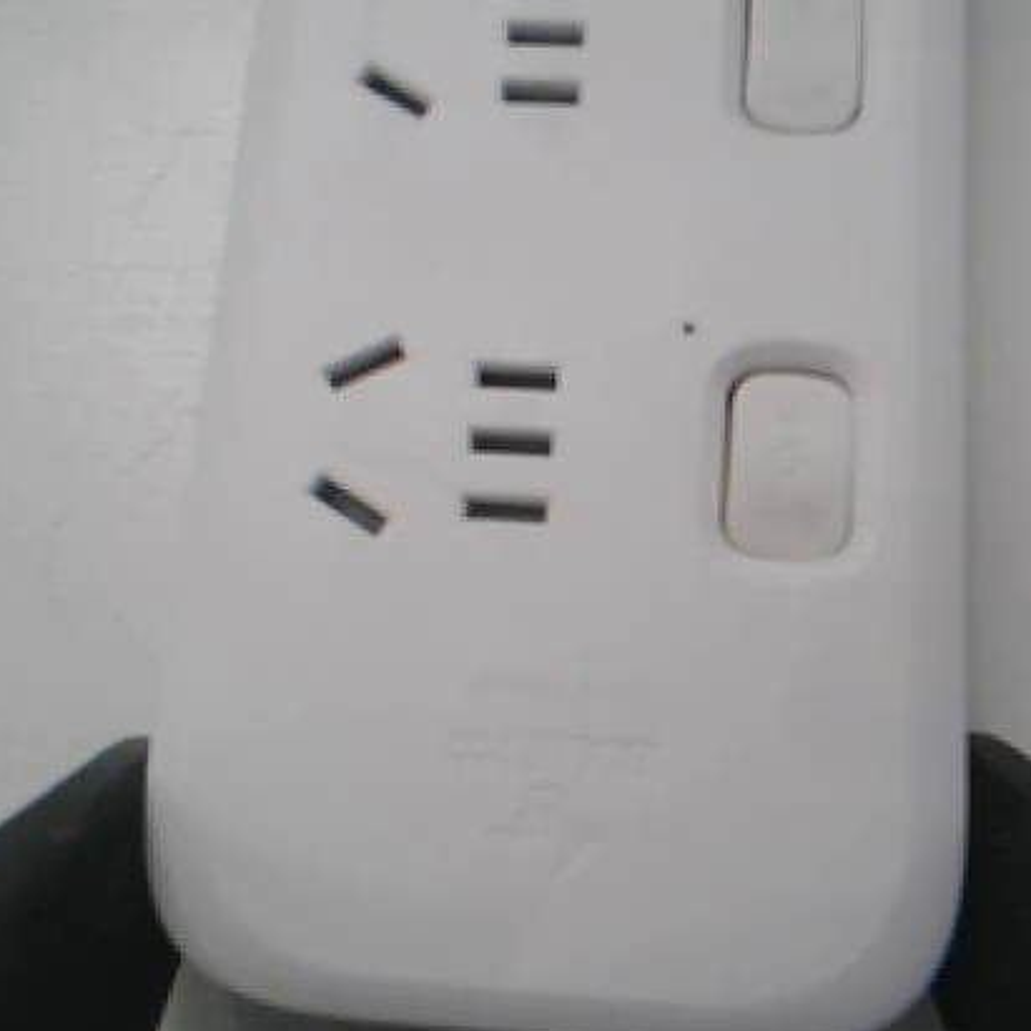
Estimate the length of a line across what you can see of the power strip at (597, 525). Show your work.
Actual span ≈ 6.9 cm
Endpoints: (191, 525), (962, 525)
Apparent span = 962 - 191 = 771 px
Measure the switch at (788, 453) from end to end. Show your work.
Actual span ≈ 1.7 cm
Endpoints: (788, 372), (788, 560)
Apparent span = 560 - 372 = 188 px
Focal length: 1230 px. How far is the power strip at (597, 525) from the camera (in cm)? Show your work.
Depth = focal length · actual span / apparent span = 1230 · 6.9 / 771 = 11.0 cm
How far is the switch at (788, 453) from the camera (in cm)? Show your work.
Depth = focal length · actual span / apparent span = 1230 · 1.7 / 188 = 11.1 cm
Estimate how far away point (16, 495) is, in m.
0.144
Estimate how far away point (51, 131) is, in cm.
15.5
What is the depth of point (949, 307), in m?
0.116
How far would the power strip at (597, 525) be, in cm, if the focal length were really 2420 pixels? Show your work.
Depth = focal length · actual span / apparent span = 2420 · 6.9 / 771 = 21.7 cm
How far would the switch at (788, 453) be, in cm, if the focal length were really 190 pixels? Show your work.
Depth = focal length · actual span / apparent span = 190 · 1.7 / 188 = 1.7 cm
